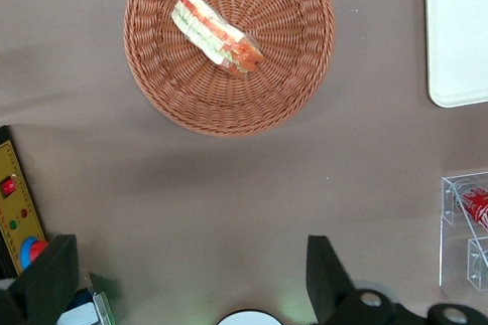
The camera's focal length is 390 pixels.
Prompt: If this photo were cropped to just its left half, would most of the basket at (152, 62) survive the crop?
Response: Yes

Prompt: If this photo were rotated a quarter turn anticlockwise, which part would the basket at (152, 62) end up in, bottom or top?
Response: Bottom

